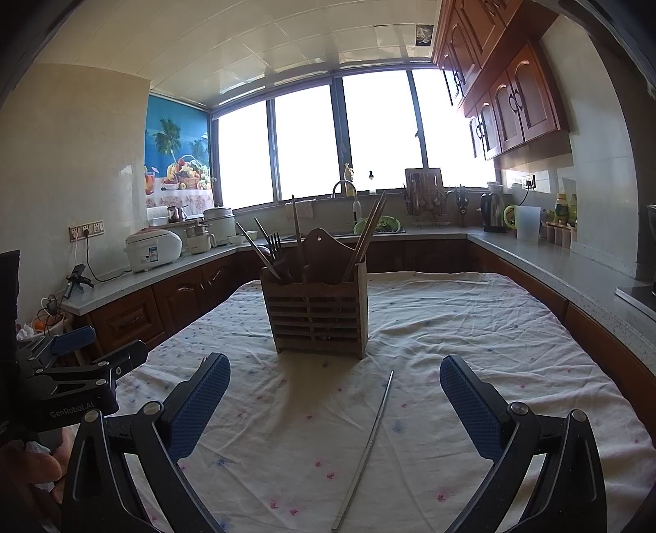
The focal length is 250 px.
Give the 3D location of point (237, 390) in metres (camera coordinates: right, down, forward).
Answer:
(-0.127, 0.145, 0.297)

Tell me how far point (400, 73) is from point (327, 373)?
2404 mm

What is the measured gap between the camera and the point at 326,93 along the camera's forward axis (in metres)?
1.815

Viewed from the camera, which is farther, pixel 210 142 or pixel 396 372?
pixel 210 142

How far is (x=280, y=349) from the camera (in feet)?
1.291

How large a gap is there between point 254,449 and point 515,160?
188.9 cm

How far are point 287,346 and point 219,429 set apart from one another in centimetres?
17.9

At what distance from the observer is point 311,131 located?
1.957 metres

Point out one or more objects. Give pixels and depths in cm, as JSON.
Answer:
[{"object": "wooden slatted utensil holder", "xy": [318, 312], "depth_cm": 35.3}, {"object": "metal chopstick", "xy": [369, 443], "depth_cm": 20.5}, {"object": "table", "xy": [472, 328], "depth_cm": 38.5}]

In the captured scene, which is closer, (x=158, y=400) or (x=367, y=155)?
(x=158, y=400)

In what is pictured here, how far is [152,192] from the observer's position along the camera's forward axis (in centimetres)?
148.9

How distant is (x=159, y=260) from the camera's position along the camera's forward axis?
45.22 inches

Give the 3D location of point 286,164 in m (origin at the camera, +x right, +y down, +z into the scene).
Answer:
(-0.423, -1.065, 2.095)

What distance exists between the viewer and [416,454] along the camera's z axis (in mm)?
182

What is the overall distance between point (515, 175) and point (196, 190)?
268.5 cm

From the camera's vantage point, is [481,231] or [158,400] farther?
[481,231]

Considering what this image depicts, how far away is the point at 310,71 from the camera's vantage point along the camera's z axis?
169.6 centimetres

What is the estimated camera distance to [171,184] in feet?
5.513
